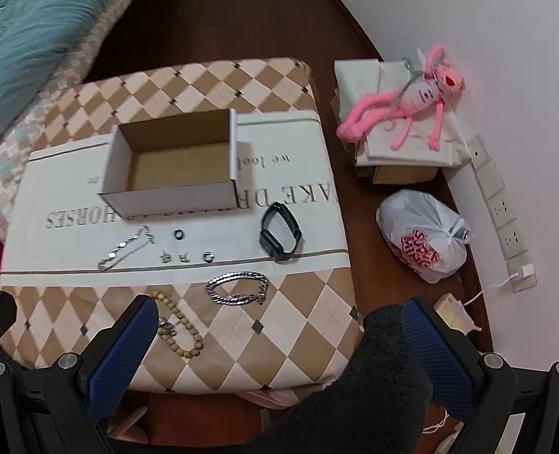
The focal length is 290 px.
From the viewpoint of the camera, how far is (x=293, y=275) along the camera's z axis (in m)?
0.364

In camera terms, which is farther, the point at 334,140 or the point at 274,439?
the point at 334,140

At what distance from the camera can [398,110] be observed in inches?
31.28

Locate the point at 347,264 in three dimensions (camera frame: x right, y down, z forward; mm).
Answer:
(88, 49, 374)

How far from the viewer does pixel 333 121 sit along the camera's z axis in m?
1.036

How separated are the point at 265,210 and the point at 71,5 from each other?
787mm

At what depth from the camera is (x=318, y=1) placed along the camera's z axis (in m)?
1.460

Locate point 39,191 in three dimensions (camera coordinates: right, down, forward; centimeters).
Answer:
(-42.9, -5.7, 39.0)

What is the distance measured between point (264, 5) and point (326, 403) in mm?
1898

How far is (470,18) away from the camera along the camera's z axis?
0.527m

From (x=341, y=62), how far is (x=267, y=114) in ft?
1.998

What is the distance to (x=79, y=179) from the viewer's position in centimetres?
40.2

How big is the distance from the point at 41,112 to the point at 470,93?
1110 mm

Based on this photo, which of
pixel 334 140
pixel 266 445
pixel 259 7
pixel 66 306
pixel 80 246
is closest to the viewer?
pixel 266 445

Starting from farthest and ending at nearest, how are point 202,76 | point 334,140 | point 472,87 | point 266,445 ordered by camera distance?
point 334,140, point 472,87, point 202,76, point 266,445

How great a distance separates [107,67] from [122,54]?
4.64 inches

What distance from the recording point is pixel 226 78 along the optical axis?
1.626 ft

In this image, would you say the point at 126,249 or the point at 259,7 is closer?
the point at 126,249

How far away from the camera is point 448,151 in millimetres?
758

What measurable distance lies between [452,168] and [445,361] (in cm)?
91.8

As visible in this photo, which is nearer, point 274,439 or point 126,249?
point 274,439

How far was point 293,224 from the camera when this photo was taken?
14.70 inches

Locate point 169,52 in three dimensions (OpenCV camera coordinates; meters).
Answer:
(-0.548, -0.854, 1.186)
